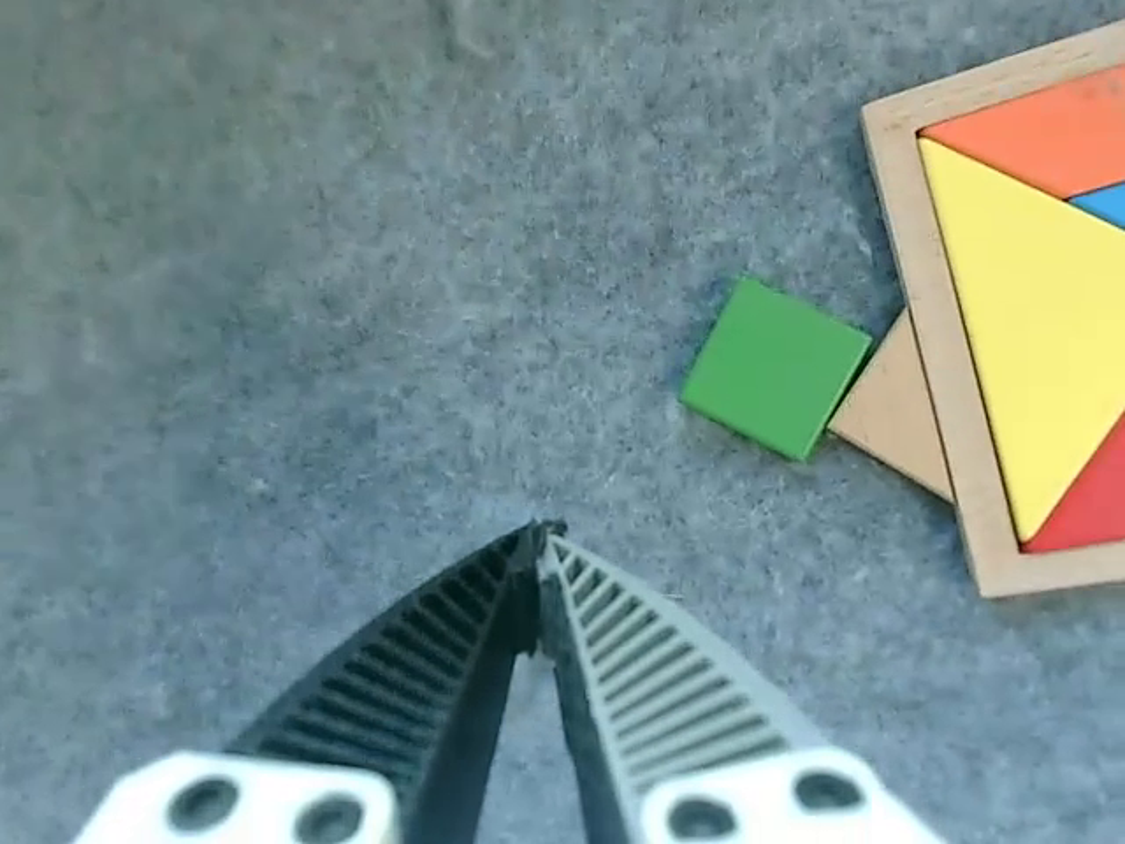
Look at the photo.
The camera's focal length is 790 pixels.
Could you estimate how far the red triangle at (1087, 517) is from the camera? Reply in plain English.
0.177 metres or so.
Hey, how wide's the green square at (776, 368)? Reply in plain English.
Close to 0.034 metres.
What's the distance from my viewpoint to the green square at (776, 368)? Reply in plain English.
Roughly 0.195 metres from the viewpoint.
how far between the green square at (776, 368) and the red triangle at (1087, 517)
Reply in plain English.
Looks like 0.075 metres.
